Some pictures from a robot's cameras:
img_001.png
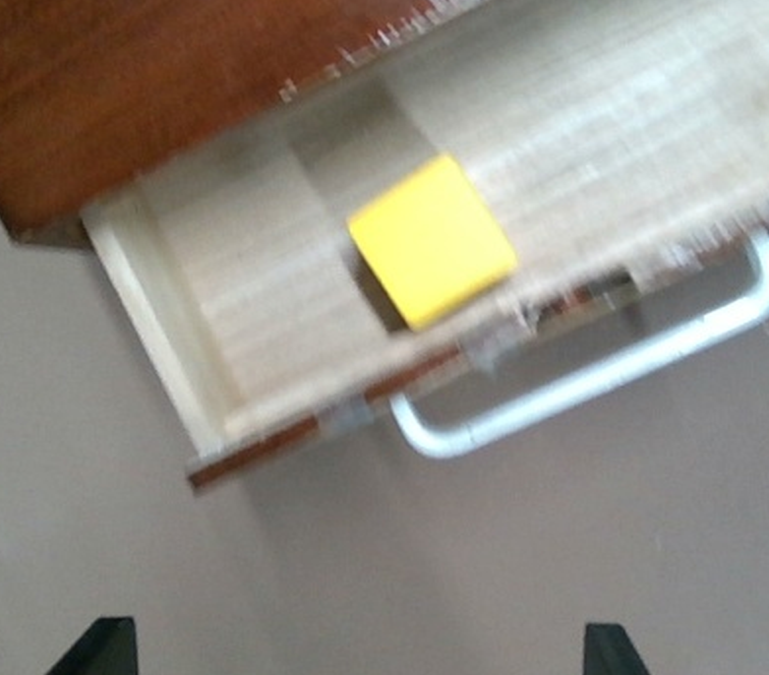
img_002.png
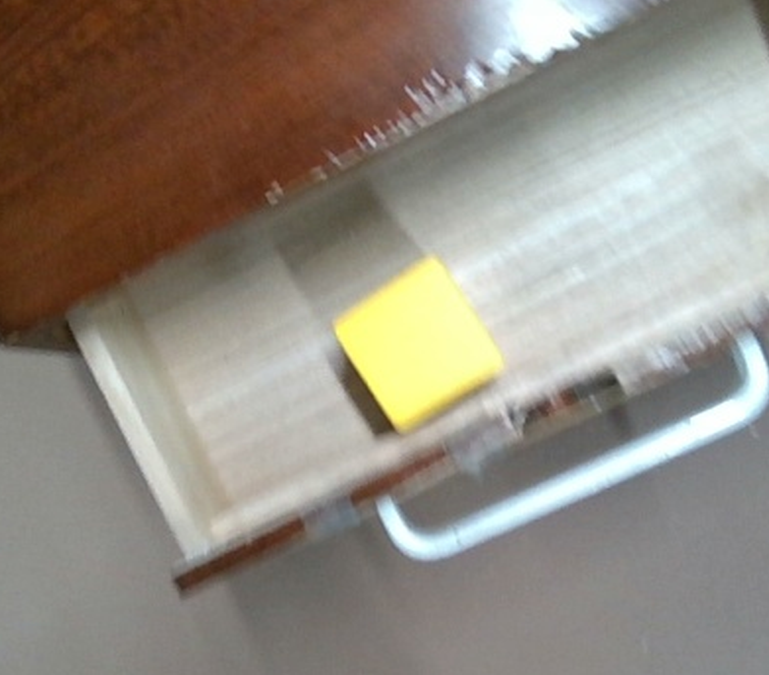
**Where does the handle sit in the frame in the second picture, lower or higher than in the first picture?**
lower

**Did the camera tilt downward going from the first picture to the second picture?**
no

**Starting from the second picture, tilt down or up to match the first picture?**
down

